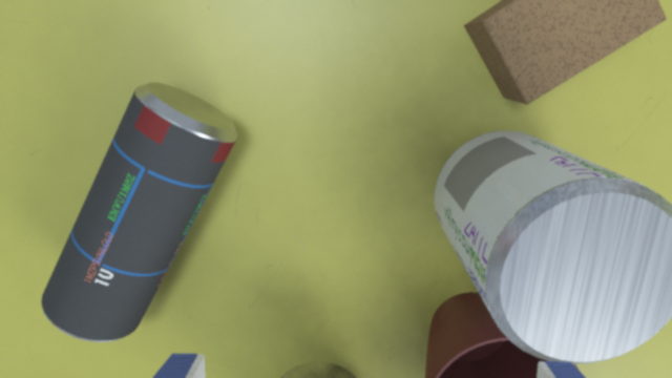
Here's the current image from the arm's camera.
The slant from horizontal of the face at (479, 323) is 80 deg.
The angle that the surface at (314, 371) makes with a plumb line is 14 deg.
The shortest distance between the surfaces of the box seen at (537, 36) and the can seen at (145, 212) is 128 mm.
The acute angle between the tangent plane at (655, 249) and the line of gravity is 90 deg.
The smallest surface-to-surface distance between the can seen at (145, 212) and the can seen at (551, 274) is 110 mm.
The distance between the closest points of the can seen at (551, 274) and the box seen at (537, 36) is 17 mm.
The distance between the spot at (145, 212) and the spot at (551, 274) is 177 mm.
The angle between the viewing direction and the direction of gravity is 16 deg.
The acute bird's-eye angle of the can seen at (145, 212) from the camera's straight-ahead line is 27 deg.
